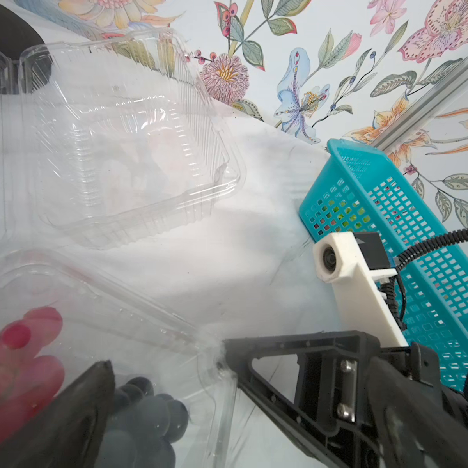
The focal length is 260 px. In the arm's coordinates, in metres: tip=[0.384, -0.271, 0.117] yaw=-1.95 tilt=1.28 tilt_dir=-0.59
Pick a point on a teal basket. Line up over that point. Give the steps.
Teal basket: pixel (360, 197)
Where the gripper would land: (142, 419)
Error right in the picture ≈ 0.170 m
Error up in the picture ≈ 0.203 m
Picture right, in the arm's axes = (cos(yaw), sin(yaw)) = (cos(-1.95), sin(-1.95)) = (-0.370, -0.929)
Picture up, in the arm's axes = (-sin(yaw), cos(yaw)) = (0.929, -0.370)
Move = error right × picture right + error up × picture up = 0.170 × (-0.370, -0.929) + 0.203 × (0.929, -0.370) = (0.126, -0.233) m
Target = tip + move = (0.384, -0.271) + (0.126, -0.233) = (0.510, -0.504) m
Length of the move = √(0.126² + (-0.233)²) = 0.265 m
Lined up before moving (within 0.02 m)? 0.265 ≥ 0.02, so no
